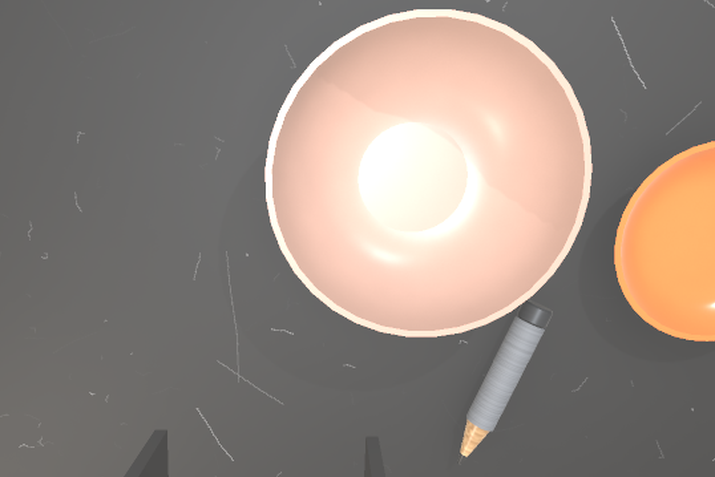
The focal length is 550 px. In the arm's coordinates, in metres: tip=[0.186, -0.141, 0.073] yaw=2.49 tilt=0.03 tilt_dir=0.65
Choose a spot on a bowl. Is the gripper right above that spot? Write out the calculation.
Bowl: pixel (428, 173)
Where the gripper would land: (294, 332)
Error right in the image ≈ 0.068 m
Error up in the image ≈ 0.089 m
Image right, in the arm's axes = (cos(yaw), sin(yaw)) = (cos(2.49), sin(2.49)) = (-0.795, 0.606)
Image up, in the arm's axes = (-sin(yaw), cos(yaw)) = (-0.606, -0.795)
Move = error right × image right + error up × image up = 0.068 × (-0.795, 0.606) + 0.089 × (-0.606, -0.795) = (-0.108, -0.030) m
Target = tip + move = (0.186, -0.141) + (-0.108, -0.030) = (0.078, -0.171) m
Length of the move = √((-0.108)² + (-0.030)²) = 0.112 m
Lined up (within 0.02 m)? 0.112 ≥ 0.02, so no
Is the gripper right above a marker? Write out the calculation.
Marker: pixel (504, 374)
Where the gripper would land: (294, 332)
Error right in the image ≈ 0.112 m
Error up in the image ≈ -0.015 m
Image right, in the arm's axes = (cos(yaw), sin(yaw)) = (cos(2.49), sin(2.49)) = (-0.795, 0.606)
Image up, in the arm's axes = (-sin(yaw), cos(yaw)) = (-0.606, -0.795)
Move = error right × image right + error up × image up = 0.112 × (-0.795, 0.606) + (-0.015) × (-0.606, -0.795) = (-0.080, 0.080) m
Target = tip + move = (0.186, -0.141) + (-0.080, 0.080) = (0.106, -0.061) m
Length of the move = √((-0.080)² + 0.080²) = 0.113 m
Lined up (within 0.02 m)? 0.113 ≥ 0.02, so no
